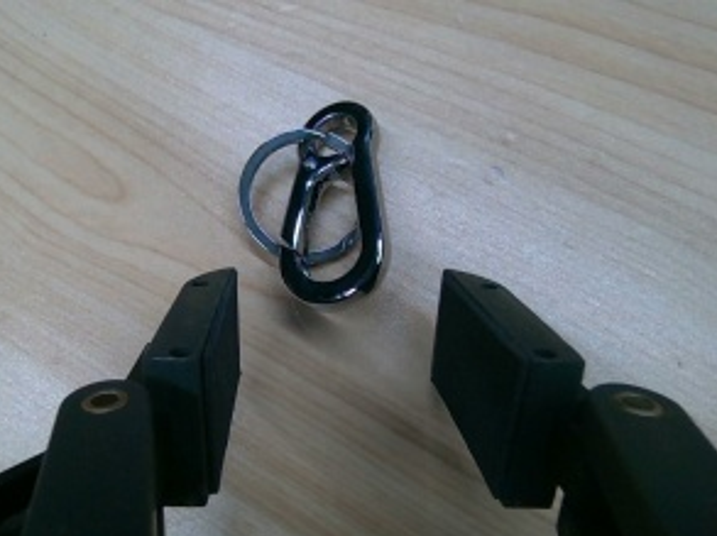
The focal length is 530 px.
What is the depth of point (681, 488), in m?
0.054
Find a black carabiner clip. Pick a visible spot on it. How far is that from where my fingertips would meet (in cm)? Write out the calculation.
Where the fingertips would meet: at (337, 324), depth ~ 11.2 cm
Black carabiner clip: at (324, 165), depth ~ 11.1 cm
Ahead = object depth - fingertip depth = 11.1 - 11.2 = -0.1 cm
Right of the fingertips ~ -0.3 cm
Down from the fingertips ~ -3.3 cm
Straight-line distance = sqrt(ahead**2 + right**2 + down**2) = sqrt((-0.1)**2 + (-0.3)**2 + (-3.3)**2) = 3.3 cm
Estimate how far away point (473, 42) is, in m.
0.128
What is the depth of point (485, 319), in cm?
7.8
